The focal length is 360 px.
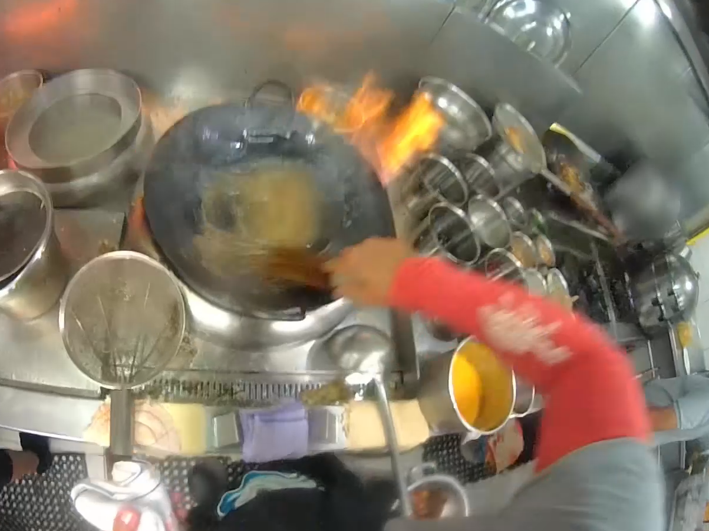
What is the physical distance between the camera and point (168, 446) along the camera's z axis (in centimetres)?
47.3

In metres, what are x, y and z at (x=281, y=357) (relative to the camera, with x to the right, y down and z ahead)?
(-0.146, 0.188, 0.709)

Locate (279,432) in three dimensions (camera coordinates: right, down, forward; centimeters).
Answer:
(-11.8, 27.7, 54.4)

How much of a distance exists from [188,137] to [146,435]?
1.729 ft

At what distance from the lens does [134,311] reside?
0.573m

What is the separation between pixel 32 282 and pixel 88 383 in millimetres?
203

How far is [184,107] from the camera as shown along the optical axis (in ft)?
2.892

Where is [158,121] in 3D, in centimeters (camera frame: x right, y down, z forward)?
(-50.9, -40.7, 81.7)

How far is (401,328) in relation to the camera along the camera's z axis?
800mm

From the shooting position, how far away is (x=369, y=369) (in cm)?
68.5

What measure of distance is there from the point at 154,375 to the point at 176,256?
0.776 ft

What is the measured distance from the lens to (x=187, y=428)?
1.661 feet

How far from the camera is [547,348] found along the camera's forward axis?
31.5 centimetres

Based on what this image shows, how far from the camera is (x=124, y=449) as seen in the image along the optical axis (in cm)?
41.2

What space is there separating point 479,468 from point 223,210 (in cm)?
164.5

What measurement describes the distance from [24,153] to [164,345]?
1.790ft

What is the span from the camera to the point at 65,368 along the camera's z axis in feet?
1.515

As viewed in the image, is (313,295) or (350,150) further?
(350,150)

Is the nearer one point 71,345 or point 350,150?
point 71,345

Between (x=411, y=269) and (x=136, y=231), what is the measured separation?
0.505m
